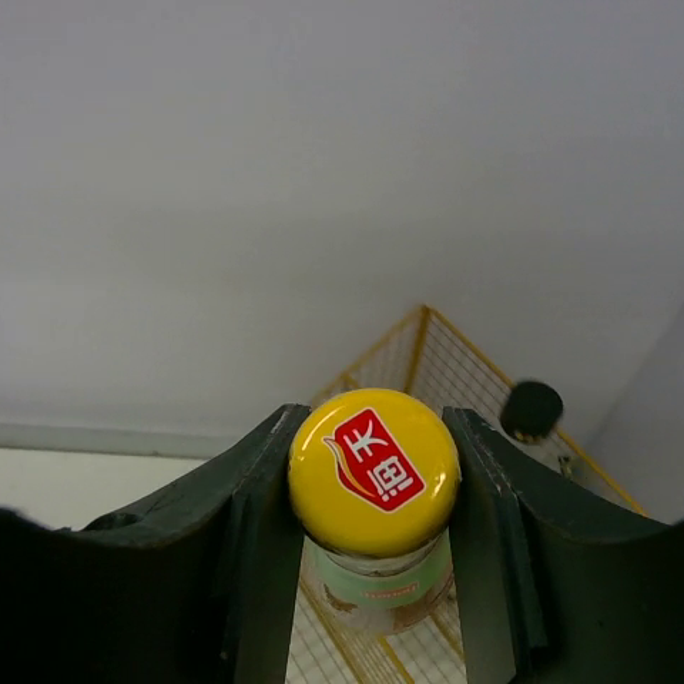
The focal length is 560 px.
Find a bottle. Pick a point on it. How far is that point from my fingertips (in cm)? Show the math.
Where the fingertips would meet: at (375, 418), depth ~ 14.9 cm
Bottle: at (372, 459), depth ~ 10.2 cm
Ahead = object depth - fingertip depth = 10.2 - 14.9 = -4.7 cm
Right of the fingertips ~ -0.1 cm
Down from the fingertips ~ 0.1 cm
Total distance = sqrt(ahead**2 + right**2 + down**2) = sqrt((-4.7)**2 + (-0.1)**2 + 0.1**2) = 4.7 cm
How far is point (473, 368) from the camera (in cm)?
52.1
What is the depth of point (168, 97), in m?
0.344
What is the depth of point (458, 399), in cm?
54.4
